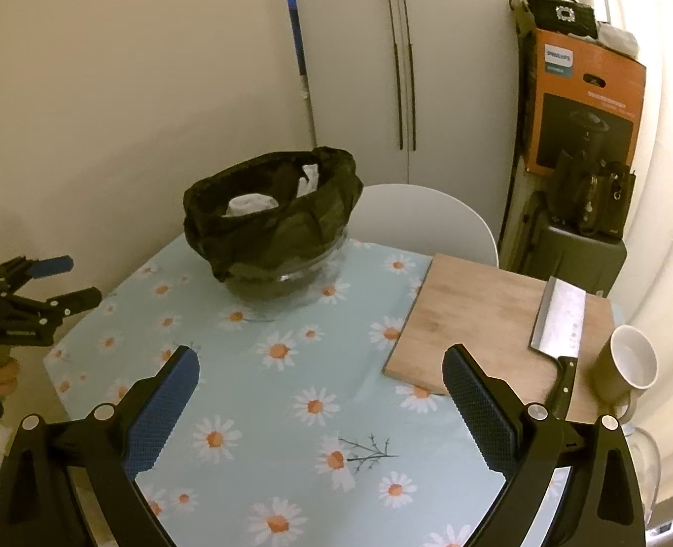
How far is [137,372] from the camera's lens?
1.268 feet

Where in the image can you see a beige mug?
[628,364]

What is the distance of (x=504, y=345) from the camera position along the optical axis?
356 mm

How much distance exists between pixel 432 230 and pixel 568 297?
0.956ft

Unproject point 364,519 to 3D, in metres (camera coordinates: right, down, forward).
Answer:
(0.034, 0.250, 0.233)

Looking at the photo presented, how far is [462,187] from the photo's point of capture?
4.263 feet

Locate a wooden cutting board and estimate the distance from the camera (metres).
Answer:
[489,320], 0.391 metres

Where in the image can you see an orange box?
(584, 108)

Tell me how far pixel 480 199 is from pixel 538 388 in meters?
1.19

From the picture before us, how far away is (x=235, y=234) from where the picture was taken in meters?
0.35

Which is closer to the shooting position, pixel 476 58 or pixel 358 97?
pixel 476 58

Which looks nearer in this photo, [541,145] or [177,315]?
[177,315]

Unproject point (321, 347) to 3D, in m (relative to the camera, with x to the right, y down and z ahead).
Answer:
(-0.020, 0.103, 0.412)

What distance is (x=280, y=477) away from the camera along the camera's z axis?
27.6 cm

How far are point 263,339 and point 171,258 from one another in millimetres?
351

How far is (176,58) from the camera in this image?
0.56 meters

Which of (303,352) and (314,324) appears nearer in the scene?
(303,352)

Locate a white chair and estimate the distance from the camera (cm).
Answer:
[421, 216], 58.2 cm

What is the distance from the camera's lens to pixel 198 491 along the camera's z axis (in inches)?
10.04

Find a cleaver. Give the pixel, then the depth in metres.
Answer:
(559, 324), 0.355 metres

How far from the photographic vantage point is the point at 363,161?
145.2 centimetres

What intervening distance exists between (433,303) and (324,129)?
127.6cm
